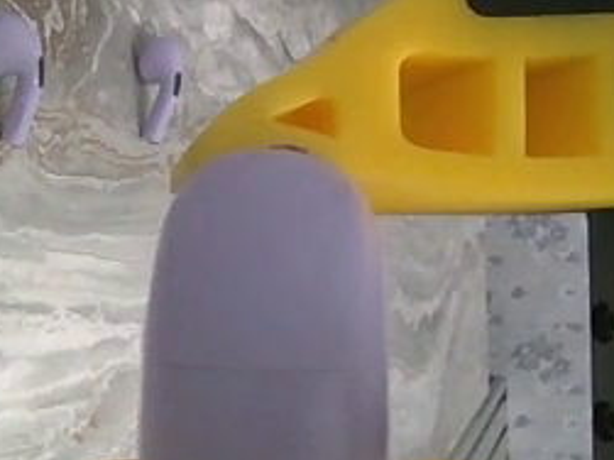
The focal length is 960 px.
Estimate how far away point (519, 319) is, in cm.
83.6
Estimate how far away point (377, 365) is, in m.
0.078
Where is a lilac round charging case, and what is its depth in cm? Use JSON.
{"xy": [262, 400], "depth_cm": 7.1}
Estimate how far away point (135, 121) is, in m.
0.298
